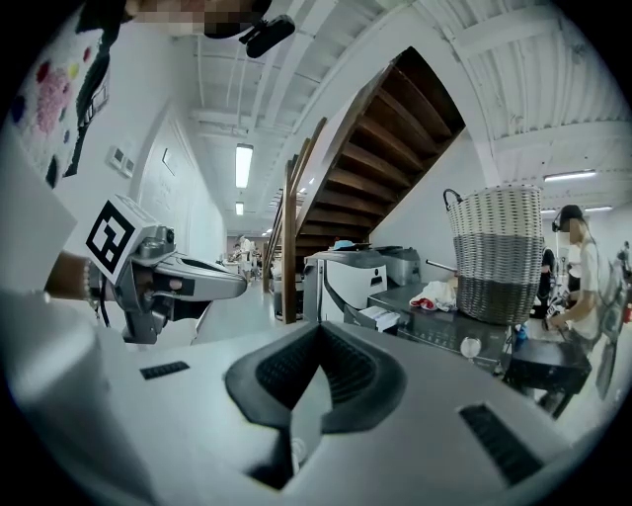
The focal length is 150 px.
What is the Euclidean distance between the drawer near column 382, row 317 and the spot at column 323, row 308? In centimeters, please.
~61.8cm.
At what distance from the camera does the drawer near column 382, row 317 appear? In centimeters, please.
~57.6cm.
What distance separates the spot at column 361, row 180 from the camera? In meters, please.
~1.556m.
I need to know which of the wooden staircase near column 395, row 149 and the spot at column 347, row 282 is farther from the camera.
The wooden staircase near column 395, row 149.
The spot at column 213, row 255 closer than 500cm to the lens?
Yes.
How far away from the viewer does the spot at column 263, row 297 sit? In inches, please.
~126.2in.
